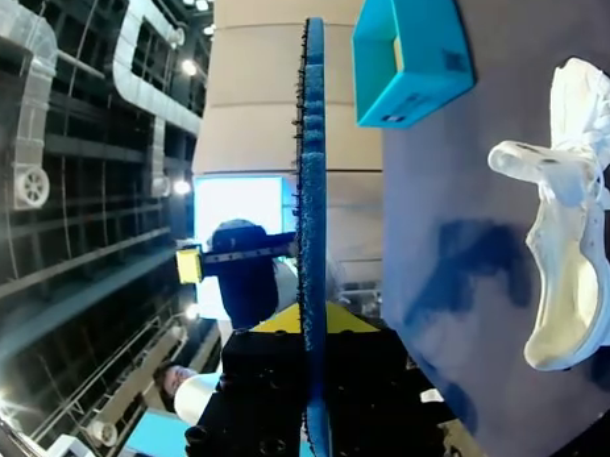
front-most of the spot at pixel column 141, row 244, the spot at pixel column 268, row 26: the spot at pixel column 268, row 26
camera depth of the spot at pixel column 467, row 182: 1.4 feet
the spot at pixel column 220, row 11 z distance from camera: 6.3 feet
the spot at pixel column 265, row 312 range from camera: 1.0 feet
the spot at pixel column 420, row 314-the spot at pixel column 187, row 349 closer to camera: the spot at pixel column 420, row 314
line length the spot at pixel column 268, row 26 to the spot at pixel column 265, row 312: 8.5 feet
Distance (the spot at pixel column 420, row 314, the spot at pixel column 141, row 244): 21.8 feet
